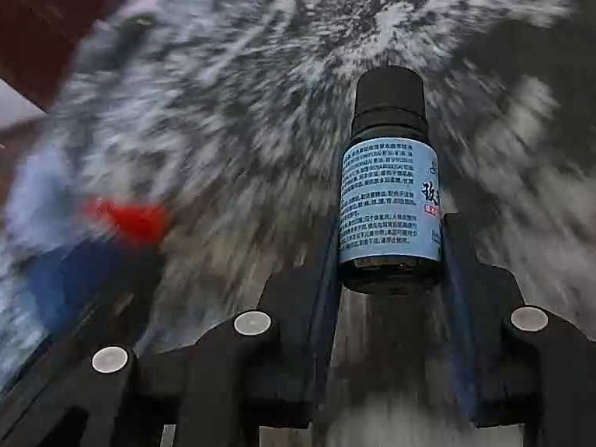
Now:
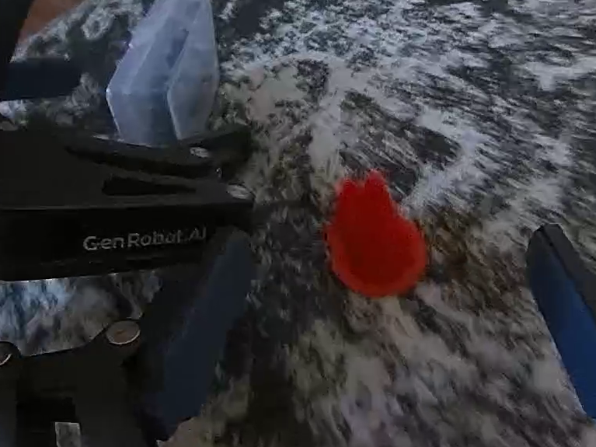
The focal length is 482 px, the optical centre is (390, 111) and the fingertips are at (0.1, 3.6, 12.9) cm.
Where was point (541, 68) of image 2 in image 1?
[208, 71]
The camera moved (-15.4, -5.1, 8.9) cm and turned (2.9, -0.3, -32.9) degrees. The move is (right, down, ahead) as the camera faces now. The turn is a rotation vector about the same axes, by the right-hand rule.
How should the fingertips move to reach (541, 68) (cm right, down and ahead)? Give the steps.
In image 1: (208, 71)
Lens distortion: small
With the camera's turn undone = (208, 71) rotated by (-2.9, 0.3, 32.9) degrees = (256, 3)
Parallax in x = 256 - 541 = -285 px
Pixels from centre = 256 - 390 = -134 px
Depth = (focal length × move right - pixels from centre × move ahead) / parallax = (482 × (-15.4) - (-134) × 8.9) / (-285) = (-7422.8 - (-1192.6)) / (-285) = -6230.2 / (-285) = 21.9 cm
Right of the camera ≈ 7.1 cm
Down from the camera ≈ -2.0 cm
From the fingertips = (right, down, depth) - fingertips = (7.1, -2.0, 21.9) - (0.1, 3.6, 12.9) = (7.0, -5.6, 9.0) cm
Between the fingers? no
